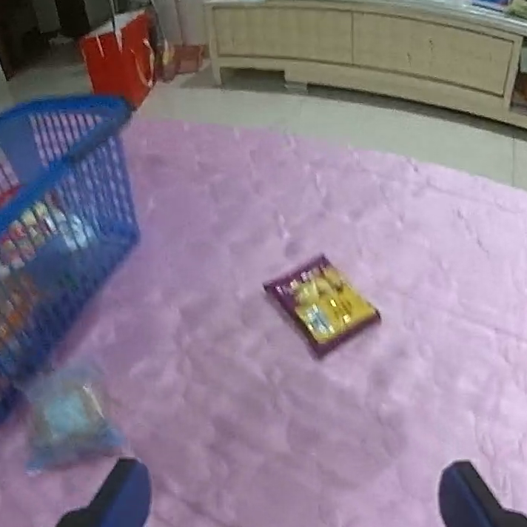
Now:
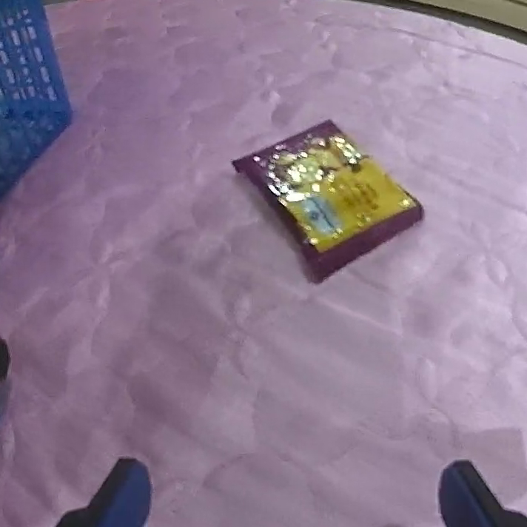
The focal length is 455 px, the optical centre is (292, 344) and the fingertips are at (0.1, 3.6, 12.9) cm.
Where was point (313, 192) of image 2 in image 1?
[314, 306]
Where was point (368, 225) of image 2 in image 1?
[347, 325]
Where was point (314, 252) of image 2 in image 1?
[316, 342]
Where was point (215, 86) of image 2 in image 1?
[243, 222]
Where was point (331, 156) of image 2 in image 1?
[325, 282]
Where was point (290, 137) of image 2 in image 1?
[298, 267]
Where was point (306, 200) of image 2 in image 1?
[310, 312]
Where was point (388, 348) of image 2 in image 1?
[361, 397]
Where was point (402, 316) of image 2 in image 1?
[368, 378]
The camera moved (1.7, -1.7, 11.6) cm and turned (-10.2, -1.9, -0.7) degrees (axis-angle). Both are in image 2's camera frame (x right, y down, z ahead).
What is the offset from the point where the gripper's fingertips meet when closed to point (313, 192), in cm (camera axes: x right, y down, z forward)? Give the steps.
Match in image 1: (314, 306)
Lens distortion: too large to triangulate
Depth: about 16.9 cm
Right of the camera: about 0.8 cm
Down from the camera: about -5.9 cm
Offset = (right, down, depth) - fingertips = (0.8, -5.9, 16.9) - (0.1, 3.6, 12.9) = (0.7, -9.5, 4.0) cm
If I closed now, would that point be between the fingertips? no
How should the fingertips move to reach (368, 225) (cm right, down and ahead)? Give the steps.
Match in image 1: (347, 325)
Lens distortion: too large to triangulate
Depth: about 16.2 cm
Right of the camera: about 2.8 cm
Down from the camera: about -4.4 cm
Offset = (right, down, depth) - fingertips = (2.8, -4.4, 16.2) - (0.1, 3.6, 12.9) = (2.7, -8.0, 3.3) cm
If I closed now, would that point be between the fingertips? no
